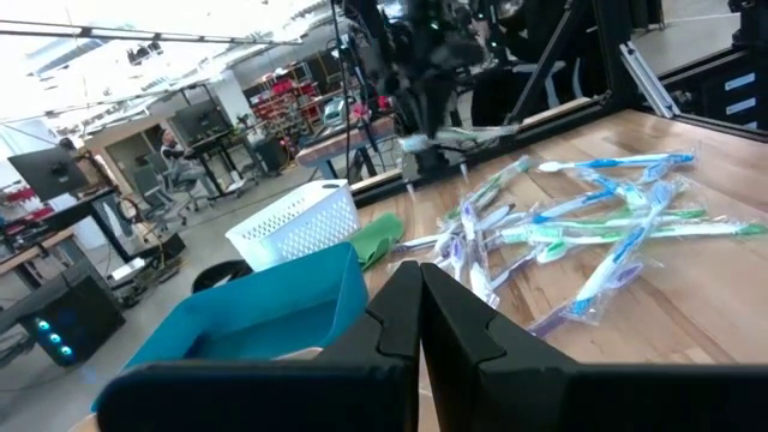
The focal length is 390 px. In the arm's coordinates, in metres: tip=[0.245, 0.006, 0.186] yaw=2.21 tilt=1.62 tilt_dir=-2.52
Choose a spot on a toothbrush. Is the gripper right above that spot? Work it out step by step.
Toothbrush: pixel (665, 190)
Going straight down, the gripper lands: below the image
Error right in the image ≈ 0.239 m
Error up in the image ≈ 0.287 m
Image right, in the arm's axes = (cos(yaw), sin(yaw)) = (cos(2.21), sin(2.21)) = (-0.597, 0.803)
Image up, in the arm's axes = (-sin(yaw), cos(yaw)) = (-0.803, -0.597)
Move = error right × image right + error up × image up = 0.239 × (-0.597, 0.803) + 0.287 × (-0.803, -0.597) = (-0.373, 0.021) m
New position = tip + move = (0.245, 0.006) + (-0.373, 0.021) = (-0.128, 0.027) m
Distance to move = √((-0.373)² + 0.021²) = 0.374 m
Lined up (within 0.02 m)? 0.374 ≥ 0.02, so no
